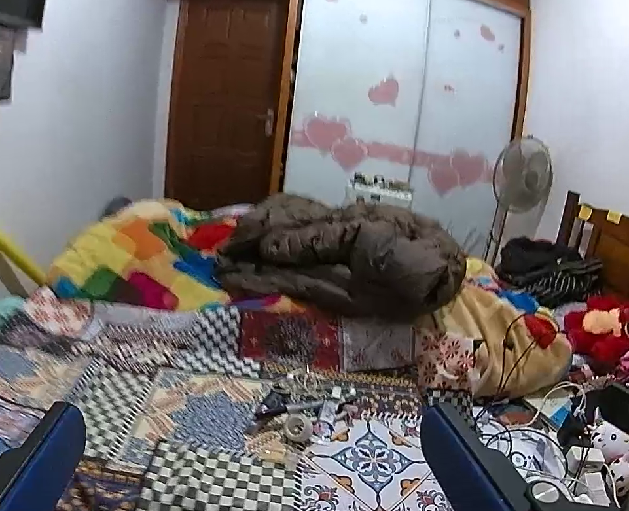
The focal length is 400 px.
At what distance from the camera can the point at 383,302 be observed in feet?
2.565

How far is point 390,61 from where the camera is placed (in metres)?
2.231

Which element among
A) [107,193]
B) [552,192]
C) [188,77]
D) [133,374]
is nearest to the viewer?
[133,374]

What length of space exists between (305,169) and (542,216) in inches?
57.42

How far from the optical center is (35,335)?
65.9 cm

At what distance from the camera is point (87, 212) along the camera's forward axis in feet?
6.467

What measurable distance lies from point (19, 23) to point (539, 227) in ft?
8.830

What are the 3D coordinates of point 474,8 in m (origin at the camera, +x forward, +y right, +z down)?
(2.130, 1.103, -1.617)

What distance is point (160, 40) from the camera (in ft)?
8.389

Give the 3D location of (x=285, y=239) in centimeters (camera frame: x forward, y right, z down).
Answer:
(88.2, -6.3, -3.5)

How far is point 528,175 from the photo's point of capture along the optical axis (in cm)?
190.7

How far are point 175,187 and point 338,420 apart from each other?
281.4cm

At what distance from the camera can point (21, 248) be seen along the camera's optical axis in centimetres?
138.9

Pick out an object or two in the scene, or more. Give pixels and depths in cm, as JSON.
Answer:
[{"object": "tape roll", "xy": [296, 427], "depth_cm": 52.4}, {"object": "patchwork quilt", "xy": [211, 498], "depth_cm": 40.2}]

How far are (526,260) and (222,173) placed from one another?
227.0 cm

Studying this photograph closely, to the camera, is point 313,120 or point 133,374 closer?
point 133,374

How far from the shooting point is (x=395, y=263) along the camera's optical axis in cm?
73.8

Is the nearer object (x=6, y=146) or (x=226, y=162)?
(x=6, y=146)
